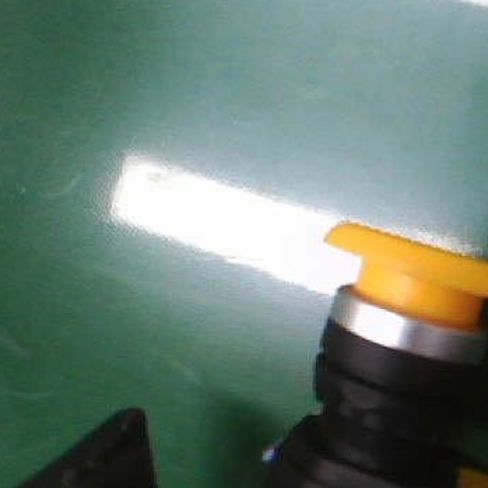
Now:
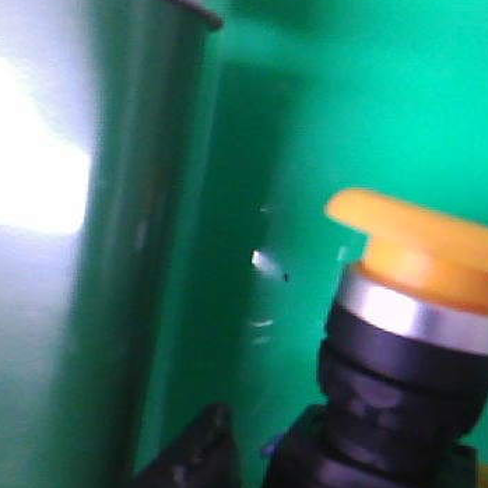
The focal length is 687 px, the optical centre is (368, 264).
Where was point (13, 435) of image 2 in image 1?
out of view
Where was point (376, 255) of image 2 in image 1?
moved
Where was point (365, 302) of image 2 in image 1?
moved
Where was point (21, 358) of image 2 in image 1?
out of view
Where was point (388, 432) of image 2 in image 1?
moved
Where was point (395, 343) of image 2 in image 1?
moved
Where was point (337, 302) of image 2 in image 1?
moved
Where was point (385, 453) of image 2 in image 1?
moved
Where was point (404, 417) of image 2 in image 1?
moved
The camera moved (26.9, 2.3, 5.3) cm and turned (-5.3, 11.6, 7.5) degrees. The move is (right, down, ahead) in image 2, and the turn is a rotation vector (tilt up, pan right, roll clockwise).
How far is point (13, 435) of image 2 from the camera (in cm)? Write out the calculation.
In image 1: out of view, so can't triangulate
Depth by eye ≈ 10.8 cm
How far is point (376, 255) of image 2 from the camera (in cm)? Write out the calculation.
In image 1: it moved, so can't triangulate
Depth by eye ≈ 10.3 cm
